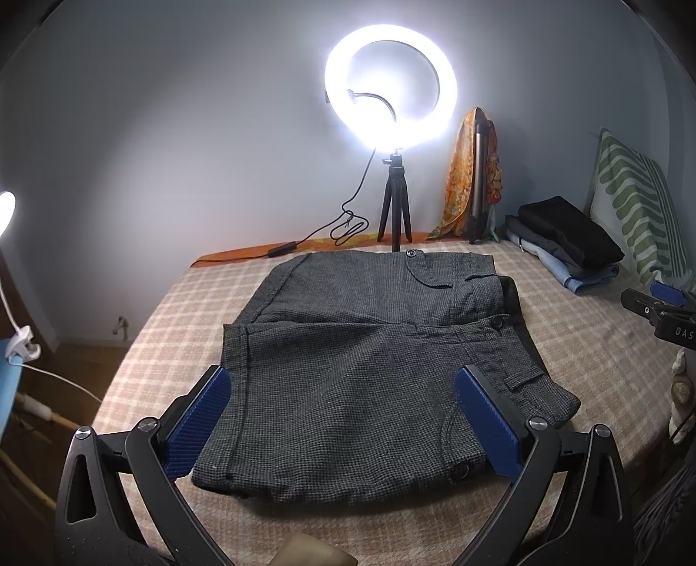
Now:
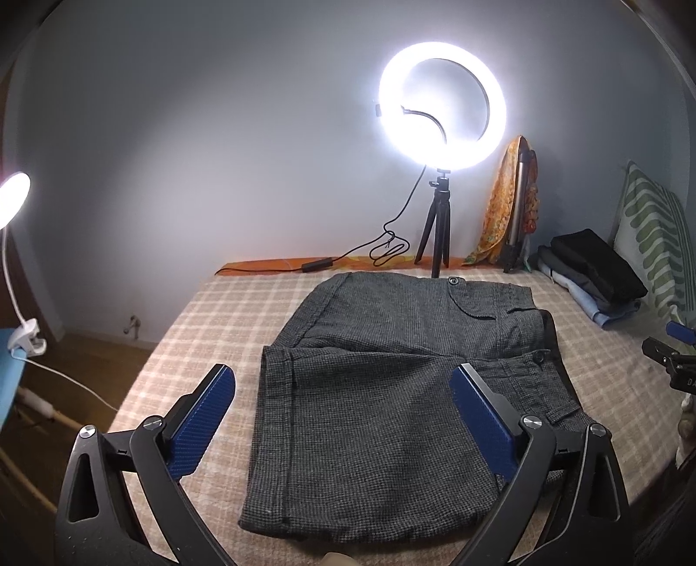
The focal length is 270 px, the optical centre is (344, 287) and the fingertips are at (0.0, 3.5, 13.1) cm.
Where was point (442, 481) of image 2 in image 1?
[383, 445]
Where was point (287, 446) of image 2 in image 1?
[240, 413]
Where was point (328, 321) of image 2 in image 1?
[283, 298]
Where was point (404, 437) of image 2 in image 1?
[346, 401]
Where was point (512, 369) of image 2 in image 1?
[466, 335]
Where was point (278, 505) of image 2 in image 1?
[224, 462]
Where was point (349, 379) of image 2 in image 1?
[299, 350]
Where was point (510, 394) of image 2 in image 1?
[463, 359]
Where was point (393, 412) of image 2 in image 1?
[338, 378]
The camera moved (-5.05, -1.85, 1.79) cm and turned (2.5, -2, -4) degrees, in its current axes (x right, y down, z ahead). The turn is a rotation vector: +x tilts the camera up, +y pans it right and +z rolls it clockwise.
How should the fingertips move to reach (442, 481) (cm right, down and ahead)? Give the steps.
In image 1: (383, 445)
Lens distortion: too large to triangulate
Depth by eye: about 16.6 cm
Right of the camera: about 8.0 cm
Down from the camera: about 15.7 cm
Offset = (right, down, depth) - fingertips = (8.0, 15.7, 16.6) - (0.0, 3.5, 13.1) = (8.0, 12.2, 3.5) cm
If I closed now, would that point be between the fingertips? no
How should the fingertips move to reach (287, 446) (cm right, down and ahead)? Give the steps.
In image 1: (240, 413)
Lens distortion: too large to triangulate
Depth by eye: about 20.8 cm
Right of the camera: about -5.1 cm
Down from the camera: about 14.2 cm
Offset = (right, down, depth) - fingertips = (-5.1, 14.2, 20.8) - (0.0, 3.5, 13.1) = (-5.1, 10.7, 7.7) cm
If I closed now, would that point be between the fingertips? no
